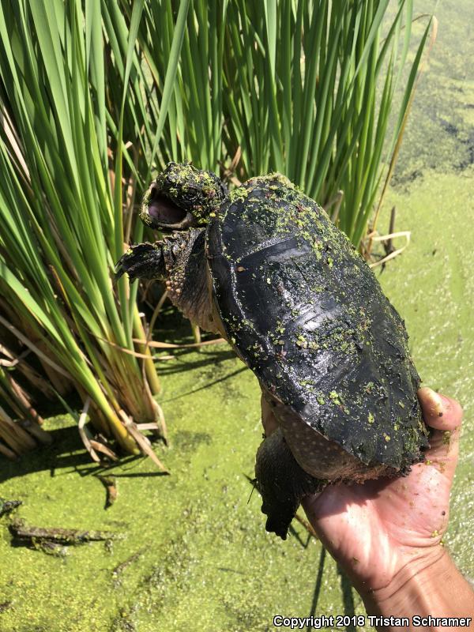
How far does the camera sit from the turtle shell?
About 524 mm.
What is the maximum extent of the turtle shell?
About 230 mm.
